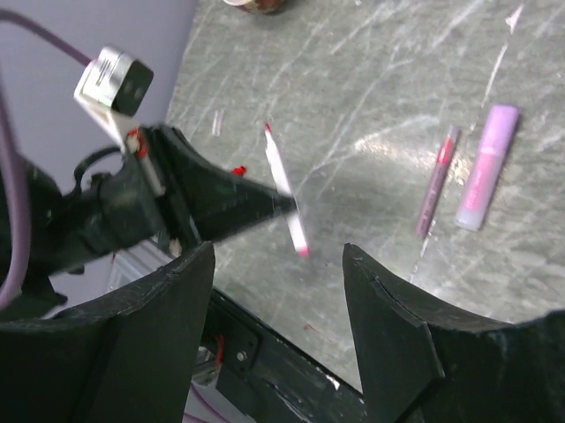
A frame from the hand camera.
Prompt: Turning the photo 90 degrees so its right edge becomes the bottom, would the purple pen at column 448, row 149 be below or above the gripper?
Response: below

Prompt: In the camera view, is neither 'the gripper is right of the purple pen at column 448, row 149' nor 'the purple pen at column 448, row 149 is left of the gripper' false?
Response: no

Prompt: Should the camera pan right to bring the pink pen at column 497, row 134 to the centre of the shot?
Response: yes

